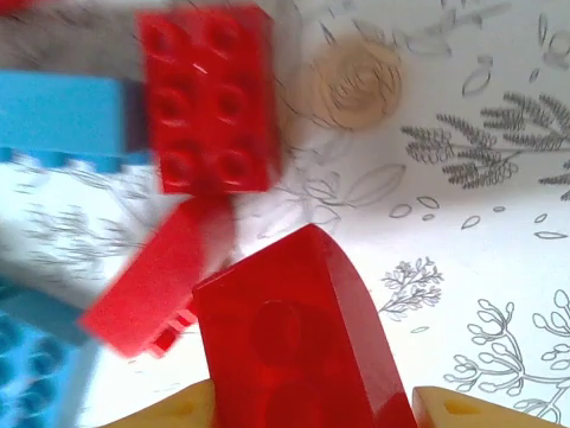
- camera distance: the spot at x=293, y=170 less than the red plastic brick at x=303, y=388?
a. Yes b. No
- b. No
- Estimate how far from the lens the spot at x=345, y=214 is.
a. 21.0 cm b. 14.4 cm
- b. 14.4 cm
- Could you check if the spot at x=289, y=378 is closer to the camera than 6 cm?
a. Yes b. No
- b. No
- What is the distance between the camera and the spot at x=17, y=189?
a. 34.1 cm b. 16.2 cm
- b. 16.2 cm
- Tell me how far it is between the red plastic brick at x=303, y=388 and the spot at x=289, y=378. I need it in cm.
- 0.3 cm.
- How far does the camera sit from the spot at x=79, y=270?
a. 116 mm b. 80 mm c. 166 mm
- c. 166 mm
